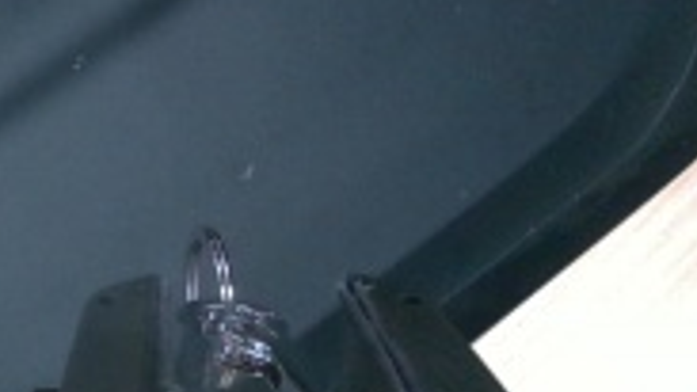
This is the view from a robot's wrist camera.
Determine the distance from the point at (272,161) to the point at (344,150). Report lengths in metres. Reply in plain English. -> It's about 0.019 meters.
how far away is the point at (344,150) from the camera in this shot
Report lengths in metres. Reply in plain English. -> It's 0.215 meters away.
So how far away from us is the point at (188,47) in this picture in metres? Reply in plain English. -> 0.203 meters from the camera.
